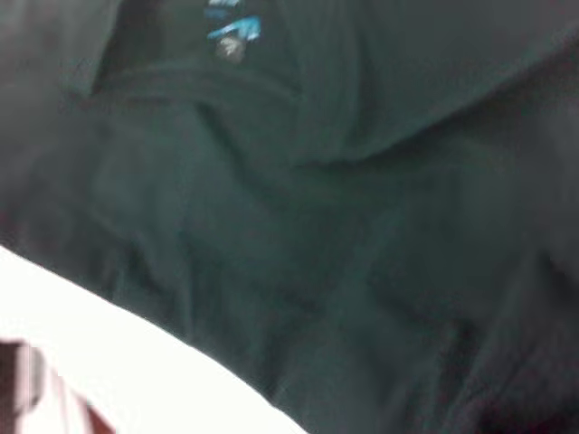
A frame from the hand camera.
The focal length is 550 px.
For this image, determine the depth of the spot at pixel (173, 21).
The camera is 35.2cm from the spot at pixel (173, 21).
